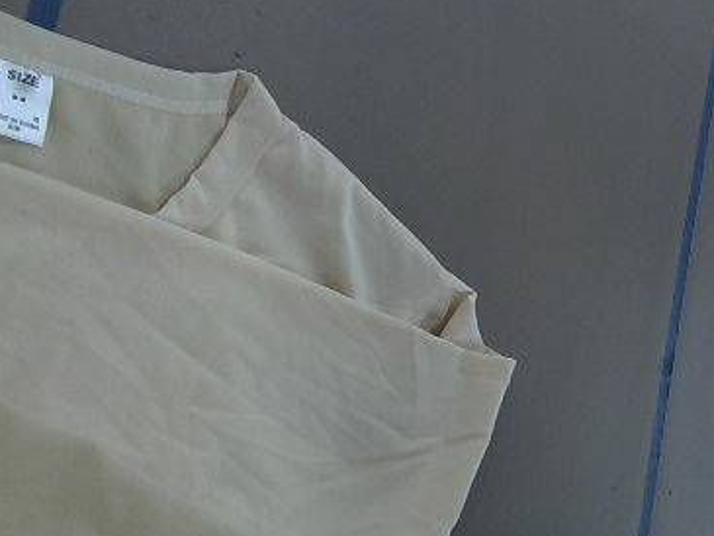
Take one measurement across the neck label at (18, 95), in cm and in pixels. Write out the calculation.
Physical span ≈ 2.4 cm
Opposite edges: (10, 137), (24, 69)
Span in pixels = √((24 − 10)² + (137 − 69)²) = 69 px
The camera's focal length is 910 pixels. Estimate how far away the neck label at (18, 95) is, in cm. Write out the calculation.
Distance from the camera = focal length × physical span / span in pixels = 910 × 2.4 / 69 = 31.7 cm
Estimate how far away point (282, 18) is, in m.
0.380
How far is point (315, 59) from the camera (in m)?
0.390
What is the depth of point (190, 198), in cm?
34.9
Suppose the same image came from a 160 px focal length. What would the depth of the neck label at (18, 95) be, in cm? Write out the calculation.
Distance from the camera = focal length × physical span / span in pixels = 160 × 2.4 / 69 = 5.6 cm
